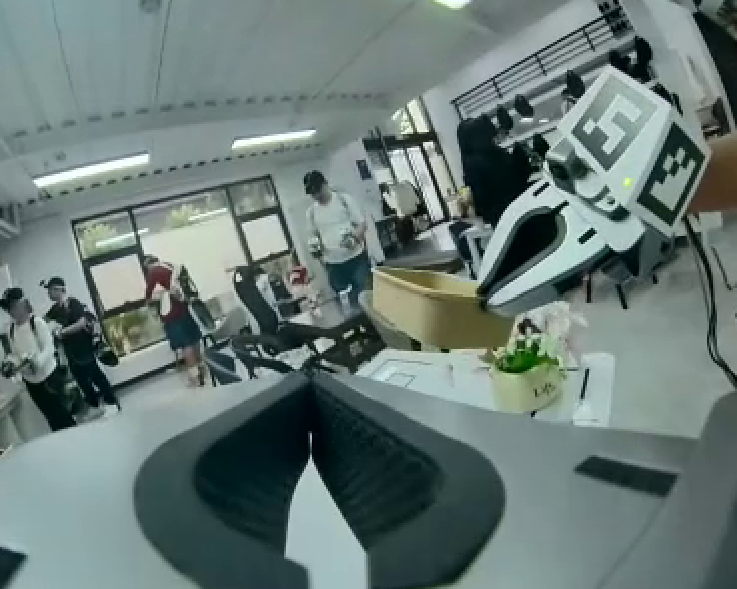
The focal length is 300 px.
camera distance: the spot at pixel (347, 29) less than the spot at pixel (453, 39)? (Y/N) Y
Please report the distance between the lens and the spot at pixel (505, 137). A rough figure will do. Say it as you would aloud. Two hundred ninety-three centimetres
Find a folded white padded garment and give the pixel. Not visible
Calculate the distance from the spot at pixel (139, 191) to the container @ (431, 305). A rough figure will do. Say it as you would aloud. Four hundred ninety-eight centimetres
